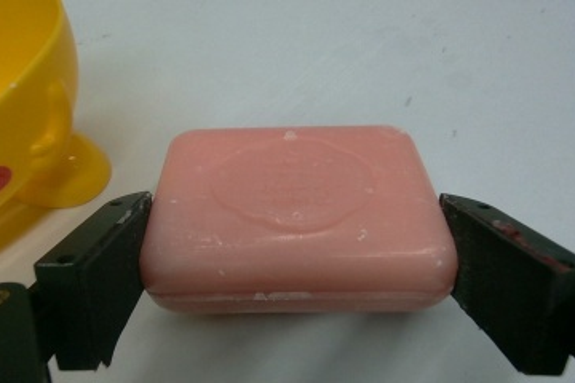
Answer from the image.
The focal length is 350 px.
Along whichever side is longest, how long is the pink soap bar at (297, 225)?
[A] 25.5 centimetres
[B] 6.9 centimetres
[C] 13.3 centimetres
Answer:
[B] 6.9 centimetres
